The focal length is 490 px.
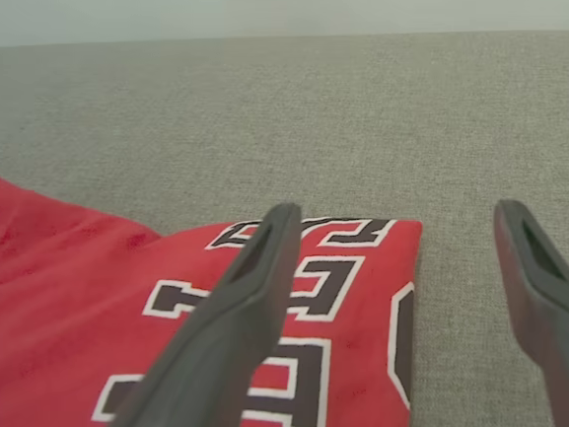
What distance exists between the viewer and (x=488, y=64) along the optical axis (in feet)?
0.992

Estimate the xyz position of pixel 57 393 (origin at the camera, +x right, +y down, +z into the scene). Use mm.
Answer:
(-65, 54, 165)

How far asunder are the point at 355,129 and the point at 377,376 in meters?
0.161

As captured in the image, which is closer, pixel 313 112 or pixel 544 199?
pixel 544 199

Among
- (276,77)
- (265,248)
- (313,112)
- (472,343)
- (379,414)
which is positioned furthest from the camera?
(276,77)

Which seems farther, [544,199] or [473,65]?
[473,65]

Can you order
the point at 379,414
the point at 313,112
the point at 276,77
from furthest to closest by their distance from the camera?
1. the point at 276,77
2. the point at 313,112
3. the point at 379,414

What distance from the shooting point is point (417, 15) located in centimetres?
50.7

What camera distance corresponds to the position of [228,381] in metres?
0.076

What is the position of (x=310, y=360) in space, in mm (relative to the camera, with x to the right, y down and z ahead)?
(8, 45, 152)

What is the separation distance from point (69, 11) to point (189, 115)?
44.7cm

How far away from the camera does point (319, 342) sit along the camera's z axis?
0.507ft

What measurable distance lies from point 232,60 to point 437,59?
158 mm

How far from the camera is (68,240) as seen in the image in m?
0.220

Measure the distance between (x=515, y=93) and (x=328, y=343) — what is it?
20.2 centimetres

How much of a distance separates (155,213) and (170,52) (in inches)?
8.36

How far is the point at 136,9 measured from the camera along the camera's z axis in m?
0.638

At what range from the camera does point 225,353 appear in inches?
3.03

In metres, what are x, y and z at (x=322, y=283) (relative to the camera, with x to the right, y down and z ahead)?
(0.013, 0.024, 0.169)

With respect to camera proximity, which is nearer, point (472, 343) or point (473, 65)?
point (472, 343)

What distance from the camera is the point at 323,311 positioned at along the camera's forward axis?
6.34 inches

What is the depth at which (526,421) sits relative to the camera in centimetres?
14.4

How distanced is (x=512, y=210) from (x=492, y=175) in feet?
0.439
